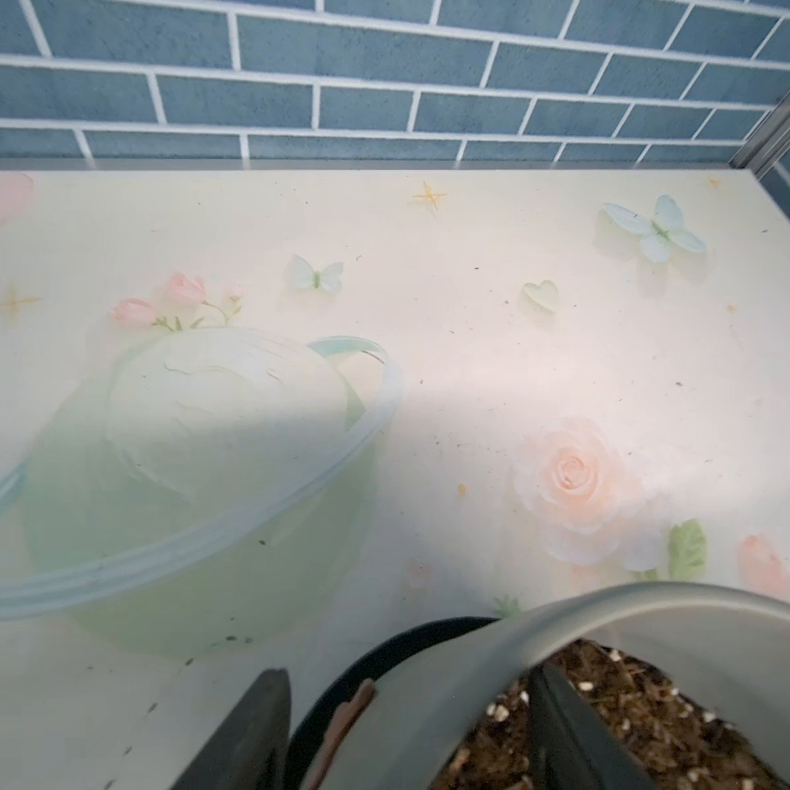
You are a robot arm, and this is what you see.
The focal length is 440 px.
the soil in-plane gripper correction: 4.1 inches to the right; 3.4 inches down.
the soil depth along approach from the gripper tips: 1.3 inches.
